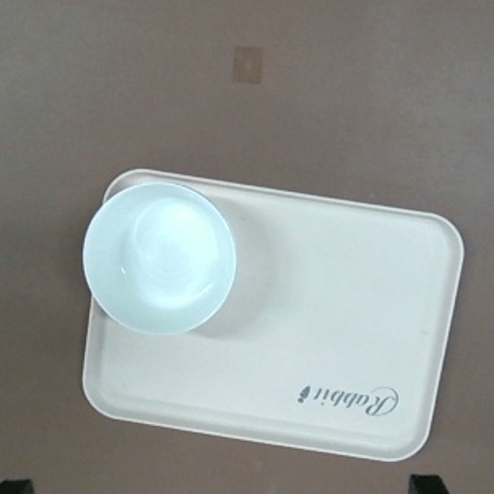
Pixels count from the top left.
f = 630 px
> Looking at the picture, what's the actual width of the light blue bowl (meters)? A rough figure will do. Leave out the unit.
0.12
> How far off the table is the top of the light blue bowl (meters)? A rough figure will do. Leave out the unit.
0.05
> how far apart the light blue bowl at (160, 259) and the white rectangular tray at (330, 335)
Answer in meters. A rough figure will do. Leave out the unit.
0.16
